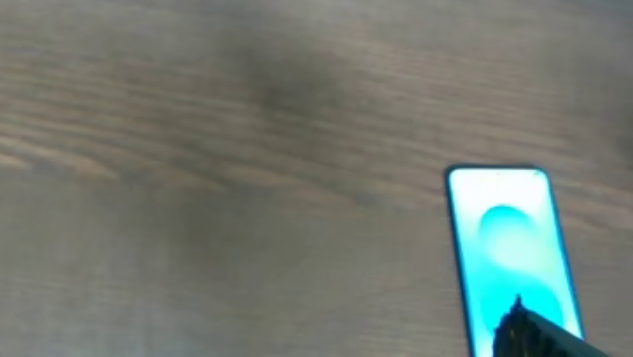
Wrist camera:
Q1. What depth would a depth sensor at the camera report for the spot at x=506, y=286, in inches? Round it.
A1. 16

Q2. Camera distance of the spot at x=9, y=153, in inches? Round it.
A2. 14

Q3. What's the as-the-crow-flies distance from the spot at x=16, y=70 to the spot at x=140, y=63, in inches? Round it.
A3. 4

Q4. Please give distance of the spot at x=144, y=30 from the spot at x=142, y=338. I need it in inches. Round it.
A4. 9

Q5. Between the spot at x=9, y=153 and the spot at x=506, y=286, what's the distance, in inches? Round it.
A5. 14

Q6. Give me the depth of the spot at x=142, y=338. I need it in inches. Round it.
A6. 14

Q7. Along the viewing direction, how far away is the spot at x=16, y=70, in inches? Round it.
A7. 15

